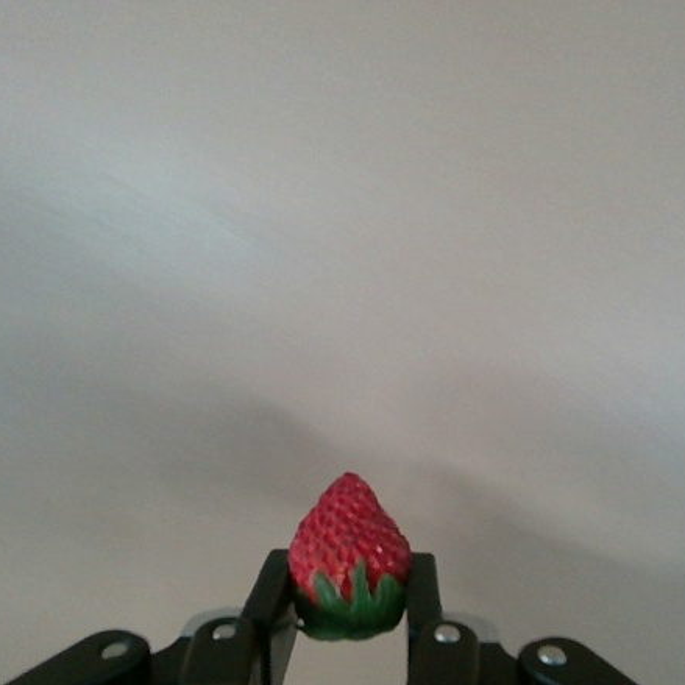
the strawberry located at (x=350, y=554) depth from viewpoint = 14.0 cm
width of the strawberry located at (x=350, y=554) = 3.0 cm
